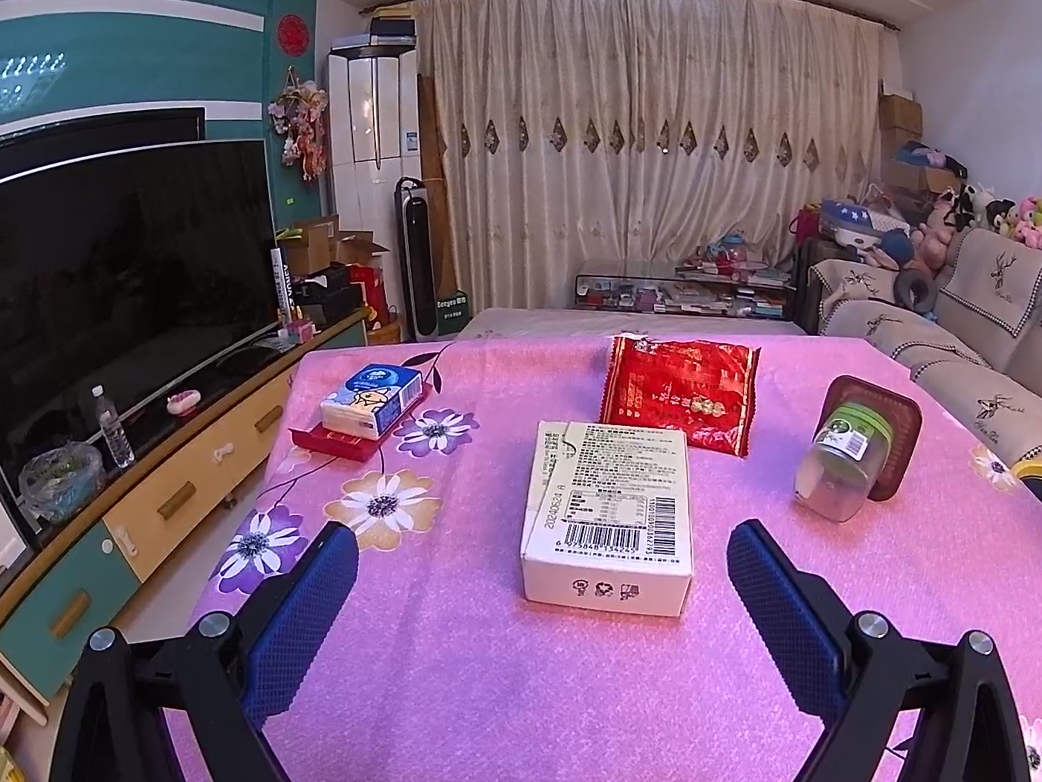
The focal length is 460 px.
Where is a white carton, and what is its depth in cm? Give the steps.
Pixel: (607, 516)
Edges: (526, 511), (691, 525)
Size in the image = sqrt((691 - 526)^2 + (525 - 511)^2) = 166 px
True size: about 7.4 cm
Depth = focal length * true size / size in the image = 460 * 7.4 / 166 = 20.5 cm
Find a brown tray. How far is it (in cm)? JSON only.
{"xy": [897, 425], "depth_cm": 21.3}
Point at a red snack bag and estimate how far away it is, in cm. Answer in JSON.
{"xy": [679, 389], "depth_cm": 30.4}
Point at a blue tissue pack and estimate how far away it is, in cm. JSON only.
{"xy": [371, 401], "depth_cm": 30.9}
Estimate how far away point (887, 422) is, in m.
0.216
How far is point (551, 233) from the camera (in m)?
2.610
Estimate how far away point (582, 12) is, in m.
1.923
